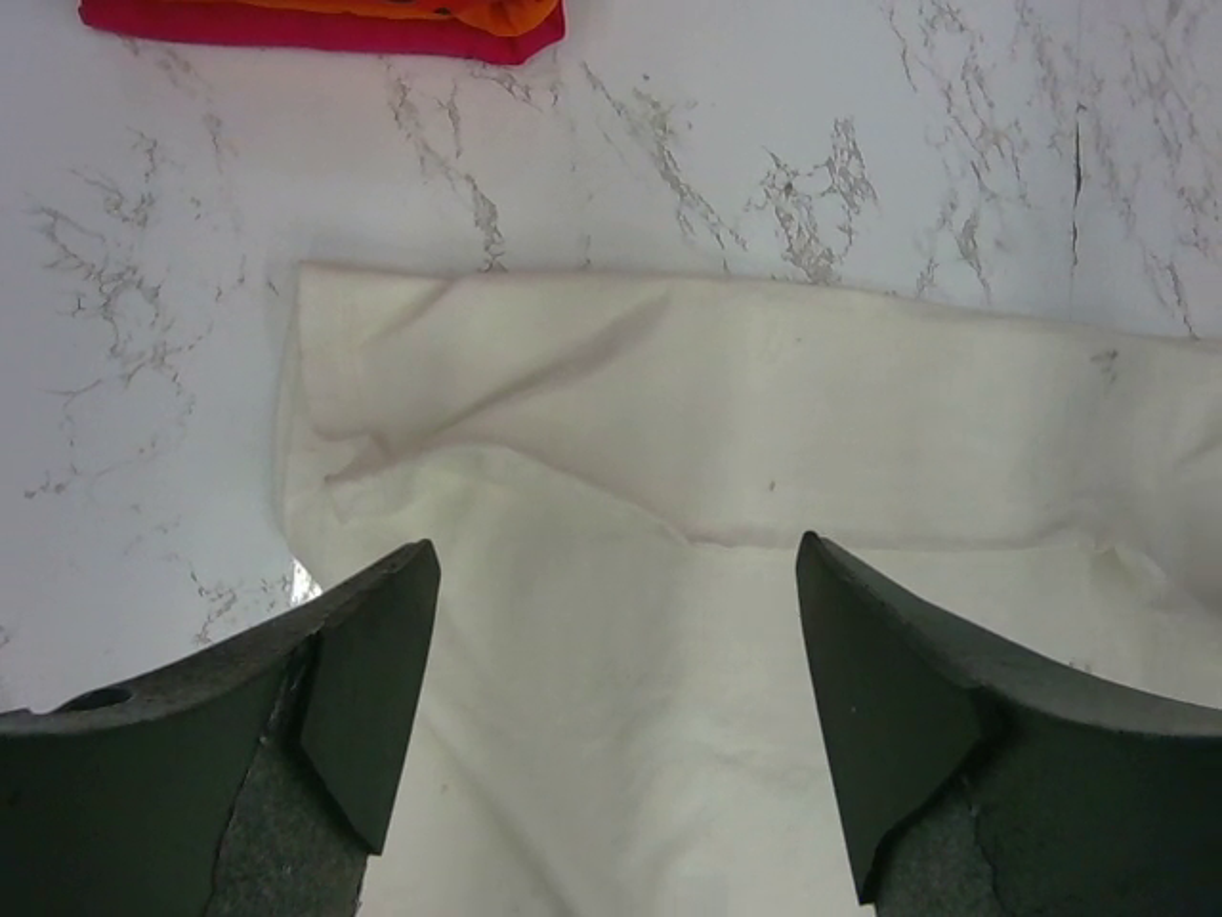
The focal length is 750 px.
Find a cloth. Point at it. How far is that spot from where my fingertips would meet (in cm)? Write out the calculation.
Where the fingertips would meet: pixel (613, 555), depth ≈ 14.9 cm
Cloth: pixel (413, 37), depth ≈ 31.9 cm
Ahead = object depth − fingertip depth = 31.9 − 14.9 = 17.0 cm
Right of the fingertips ≈ -8.8 cm
Down from the fingertips ≈ -20.1 cm
Straight-line distance = √(ahead² + right² + down²) = √(17.0² + (-8.8)² + (-20.1)²) = 27.8 cm
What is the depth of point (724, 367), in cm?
36.6
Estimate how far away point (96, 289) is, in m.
0.30
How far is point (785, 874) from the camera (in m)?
0.36
